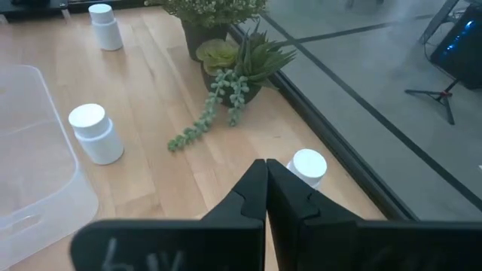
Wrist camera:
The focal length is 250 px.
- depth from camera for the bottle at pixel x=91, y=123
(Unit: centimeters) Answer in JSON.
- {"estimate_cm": 25.8}
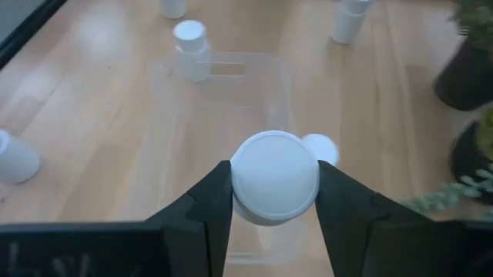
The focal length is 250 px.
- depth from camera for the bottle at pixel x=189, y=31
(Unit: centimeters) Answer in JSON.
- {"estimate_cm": 29.0}
